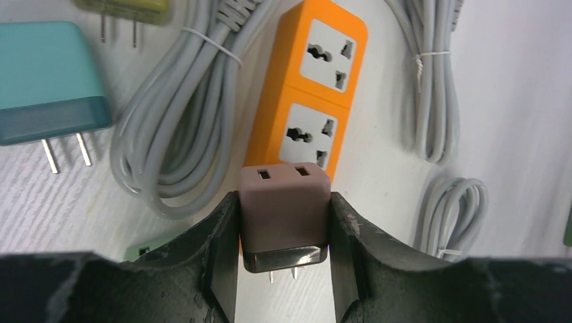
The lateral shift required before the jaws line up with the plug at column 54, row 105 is 9cm to the left.
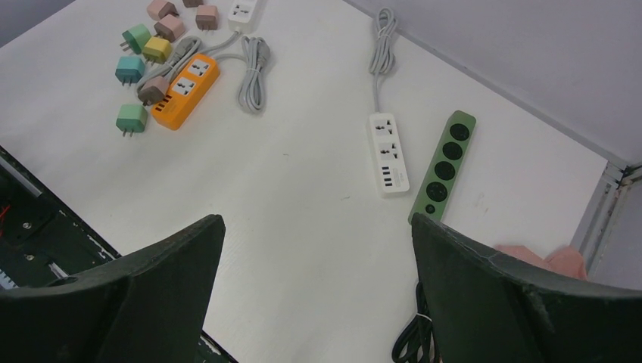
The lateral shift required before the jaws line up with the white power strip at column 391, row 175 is 13cm to the right.
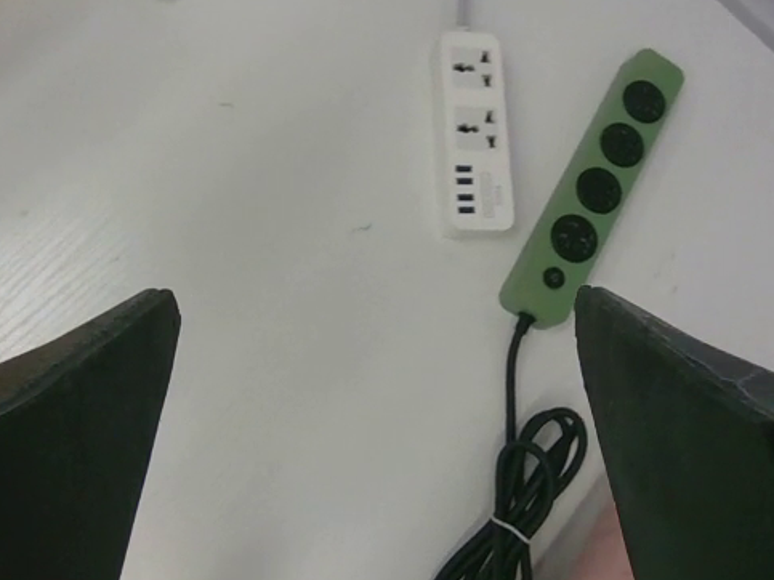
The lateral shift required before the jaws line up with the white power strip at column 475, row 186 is 7cm to the right.
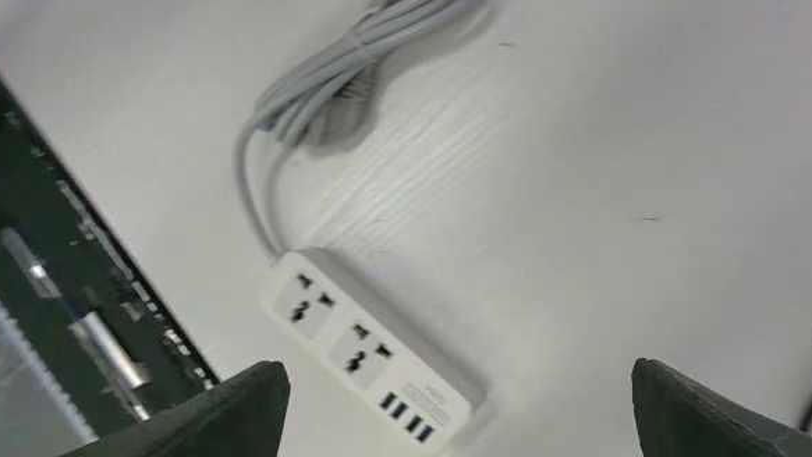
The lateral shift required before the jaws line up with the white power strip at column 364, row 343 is 6cm to the left.
